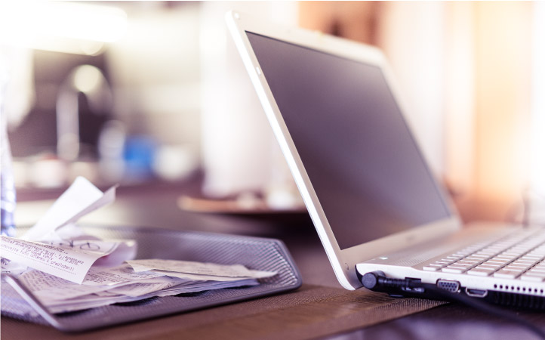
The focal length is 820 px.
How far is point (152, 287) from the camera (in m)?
0.53
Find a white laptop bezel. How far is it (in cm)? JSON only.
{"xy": [294, 160], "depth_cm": 58.3}
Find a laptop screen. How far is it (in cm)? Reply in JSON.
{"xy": [350, 142], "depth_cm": 68.2}
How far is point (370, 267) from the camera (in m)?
0.57
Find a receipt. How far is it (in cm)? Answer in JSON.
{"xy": [198, 269], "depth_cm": 57.6}
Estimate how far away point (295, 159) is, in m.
0.58
